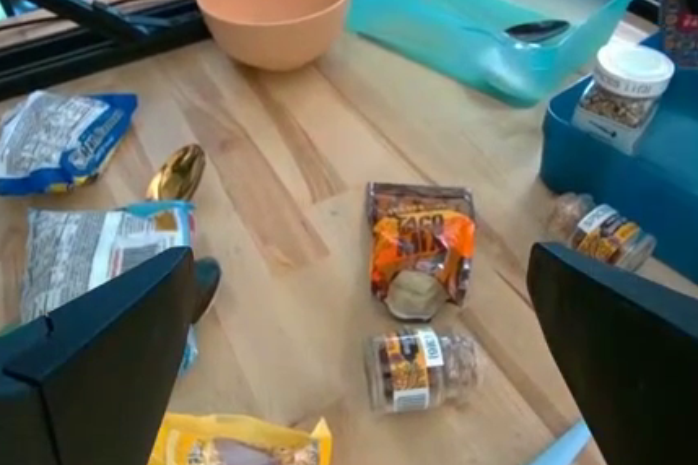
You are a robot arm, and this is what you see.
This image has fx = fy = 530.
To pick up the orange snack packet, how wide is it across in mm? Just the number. 63
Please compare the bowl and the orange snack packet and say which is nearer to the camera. orange snack packet
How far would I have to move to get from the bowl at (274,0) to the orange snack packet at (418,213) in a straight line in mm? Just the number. 315
